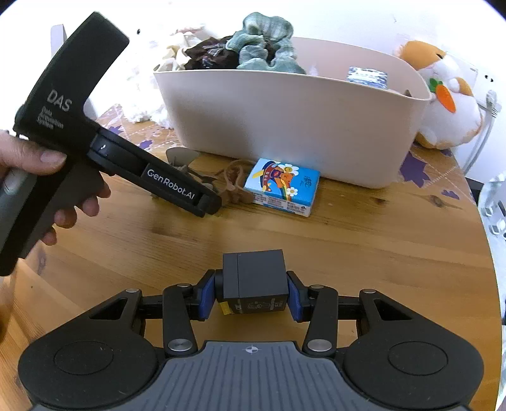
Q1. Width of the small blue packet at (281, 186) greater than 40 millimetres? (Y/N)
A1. Y

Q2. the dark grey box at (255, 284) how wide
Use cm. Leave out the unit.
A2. 3.3

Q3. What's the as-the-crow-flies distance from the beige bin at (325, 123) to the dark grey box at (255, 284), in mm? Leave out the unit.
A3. 150

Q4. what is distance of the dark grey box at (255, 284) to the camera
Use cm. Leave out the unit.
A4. 11.7

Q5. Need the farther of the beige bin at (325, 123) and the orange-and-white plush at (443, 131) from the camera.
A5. orange-and-white plush

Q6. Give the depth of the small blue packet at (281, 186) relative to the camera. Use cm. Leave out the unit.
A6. 22.4

